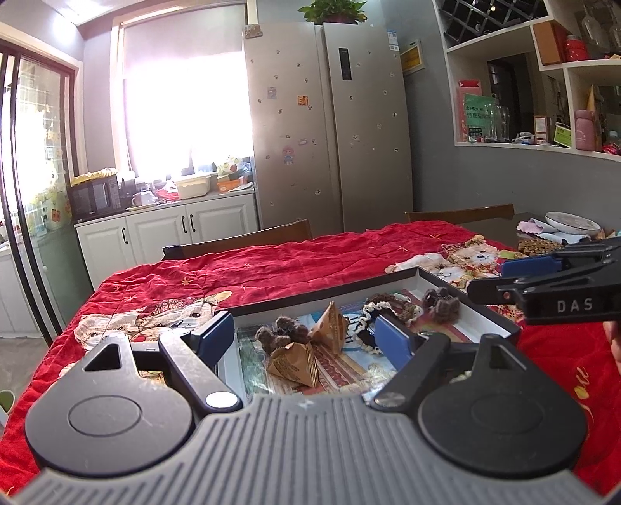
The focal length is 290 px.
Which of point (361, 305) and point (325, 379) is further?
point (361, 305)

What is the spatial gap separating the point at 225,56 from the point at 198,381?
2455 mm

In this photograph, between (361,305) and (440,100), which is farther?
(440,100)

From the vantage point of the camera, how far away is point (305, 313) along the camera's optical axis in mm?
396

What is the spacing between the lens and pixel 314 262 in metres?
0.59

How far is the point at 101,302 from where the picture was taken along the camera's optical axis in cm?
47.3

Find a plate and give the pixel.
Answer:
[566, 223]

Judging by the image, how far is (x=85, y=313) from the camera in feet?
1.37

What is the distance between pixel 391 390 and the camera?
2.51 inches

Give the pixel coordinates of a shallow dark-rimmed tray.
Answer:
(311,296)

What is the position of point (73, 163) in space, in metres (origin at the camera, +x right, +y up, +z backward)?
(-1.886, 0.670, -1.680)

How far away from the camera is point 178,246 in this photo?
0.80 meters

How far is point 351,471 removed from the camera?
0.126 ft

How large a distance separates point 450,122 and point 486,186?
0.40m

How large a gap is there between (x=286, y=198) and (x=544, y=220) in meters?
1.21

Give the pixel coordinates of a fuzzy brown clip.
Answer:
(285, 336)

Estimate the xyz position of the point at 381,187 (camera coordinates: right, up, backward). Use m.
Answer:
(0.423, 0.339, -1.597)

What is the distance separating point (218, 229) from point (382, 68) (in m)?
1.43

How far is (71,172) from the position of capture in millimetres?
1665

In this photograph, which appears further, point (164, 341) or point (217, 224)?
point (217, 224)
